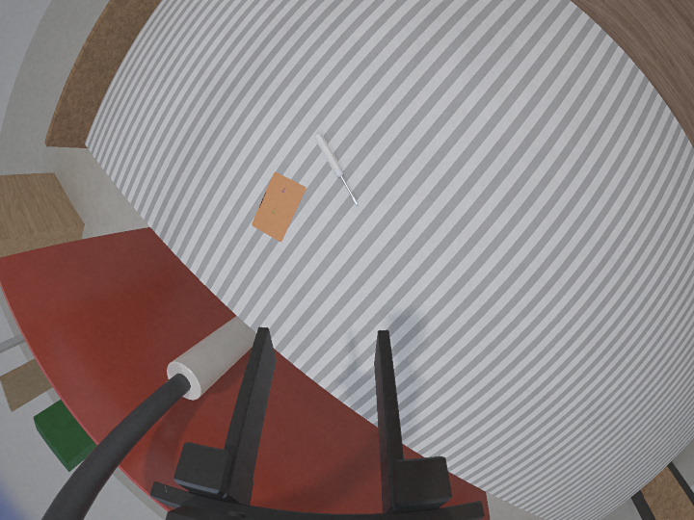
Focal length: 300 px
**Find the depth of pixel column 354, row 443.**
About 31.8 inches

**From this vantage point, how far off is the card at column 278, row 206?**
About 16.1 inches

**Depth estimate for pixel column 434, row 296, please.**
About 15.4 inches

